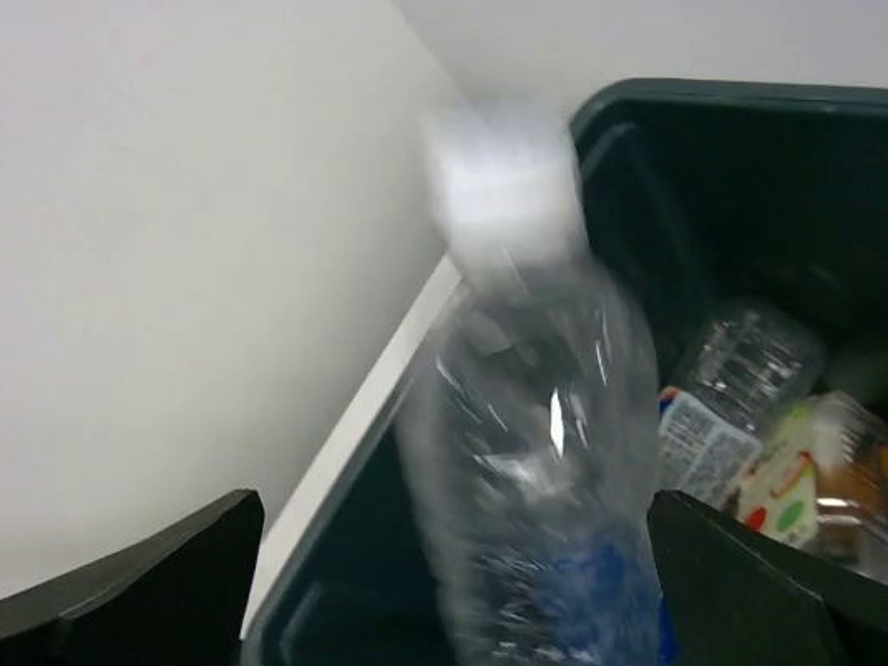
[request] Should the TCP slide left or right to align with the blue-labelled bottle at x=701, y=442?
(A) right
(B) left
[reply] A
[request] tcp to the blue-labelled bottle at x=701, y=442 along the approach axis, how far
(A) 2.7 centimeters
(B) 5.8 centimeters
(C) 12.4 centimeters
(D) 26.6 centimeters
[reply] C
